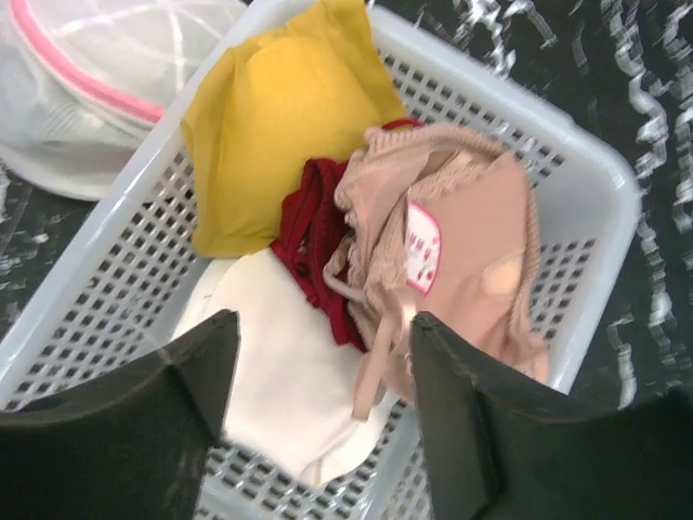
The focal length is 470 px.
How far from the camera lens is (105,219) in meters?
0.243

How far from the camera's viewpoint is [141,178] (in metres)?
0.250

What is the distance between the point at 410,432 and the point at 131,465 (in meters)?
0.295

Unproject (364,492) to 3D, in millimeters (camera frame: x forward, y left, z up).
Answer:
(328, -12, -164)

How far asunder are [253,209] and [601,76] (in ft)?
1.113

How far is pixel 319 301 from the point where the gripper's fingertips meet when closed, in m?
0.144

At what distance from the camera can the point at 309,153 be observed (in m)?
0.274

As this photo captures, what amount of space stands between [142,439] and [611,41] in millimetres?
503

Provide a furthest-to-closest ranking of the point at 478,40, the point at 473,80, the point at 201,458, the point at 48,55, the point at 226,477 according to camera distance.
the point at 478,40 > the point at 226,477 > the point at 473,80 > the point at 48,55 > the point at 201,458

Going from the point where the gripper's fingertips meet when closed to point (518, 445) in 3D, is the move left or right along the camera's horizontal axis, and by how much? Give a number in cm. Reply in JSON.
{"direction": "right", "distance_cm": 2.8}

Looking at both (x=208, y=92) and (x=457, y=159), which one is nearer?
(x=208, y=92)

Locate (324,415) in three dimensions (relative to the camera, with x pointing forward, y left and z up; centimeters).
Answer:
(27.5, 1.3, -9.1)

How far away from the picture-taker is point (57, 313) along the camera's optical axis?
237 mm

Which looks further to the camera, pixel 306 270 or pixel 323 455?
pixel 306 270

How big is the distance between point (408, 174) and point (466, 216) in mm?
52

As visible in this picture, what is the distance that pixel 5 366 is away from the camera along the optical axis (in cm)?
22.5

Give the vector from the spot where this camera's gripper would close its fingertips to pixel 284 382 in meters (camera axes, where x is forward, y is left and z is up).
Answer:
(0.130, 0.029, -0.054)

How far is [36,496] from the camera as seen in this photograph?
5.0cm

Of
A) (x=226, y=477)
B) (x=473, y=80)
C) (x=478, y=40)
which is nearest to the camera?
(x=473, y=80)

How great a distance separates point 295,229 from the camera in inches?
10.93

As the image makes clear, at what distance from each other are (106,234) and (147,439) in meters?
0.202

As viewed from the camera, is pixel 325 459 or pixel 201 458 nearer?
pixel 201 458

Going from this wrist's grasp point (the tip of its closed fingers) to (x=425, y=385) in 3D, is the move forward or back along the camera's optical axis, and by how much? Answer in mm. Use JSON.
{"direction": "back", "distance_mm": 44}

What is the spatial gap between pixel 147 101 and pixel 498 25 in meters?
0.315

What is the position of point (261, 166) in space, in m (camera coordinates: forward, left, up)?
(0.275, 0.050, 0.055)

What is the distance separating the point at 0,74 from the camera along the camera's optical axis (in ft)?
0.884

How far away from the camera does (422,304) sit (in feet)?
0.939
